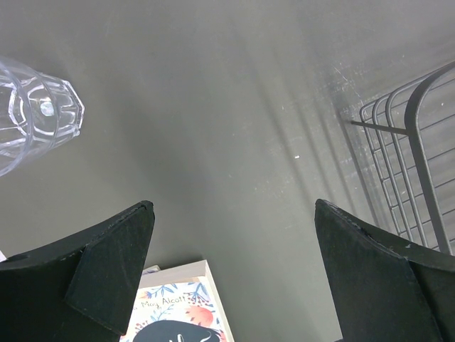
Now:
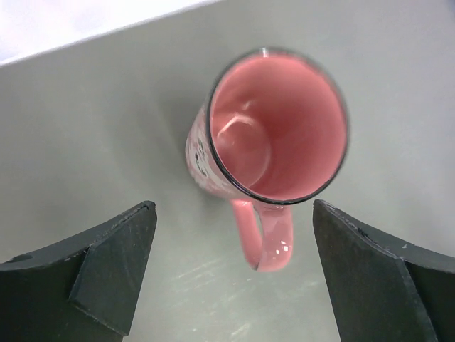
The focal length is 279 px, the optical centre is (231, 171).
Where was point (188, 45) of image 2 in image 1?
out of view
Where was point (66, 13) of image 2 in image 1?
out of view
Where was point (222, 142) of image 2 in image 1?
out of view
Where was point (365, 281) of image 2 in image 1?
on the gripper
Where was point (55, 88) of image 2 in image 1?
out of view
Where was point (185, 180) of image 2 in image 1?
out of view
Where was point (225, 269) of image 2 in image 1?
out of view
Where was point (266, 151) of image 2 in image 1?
out of view
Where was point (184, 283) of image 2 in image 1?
out of view
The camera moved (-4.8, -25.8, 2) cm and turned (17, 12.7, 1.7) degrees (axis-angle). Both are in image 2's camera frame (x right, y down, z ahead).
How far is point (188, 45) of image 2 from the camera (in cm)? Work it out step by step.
In image 1: out of view, so can't triangulate
Depth by eye: about 26.0 cm
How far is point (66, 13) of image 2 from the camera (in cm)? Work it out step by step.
In image 1: out of view, so can't triangulate
Depth by eye: about 21.8 cm
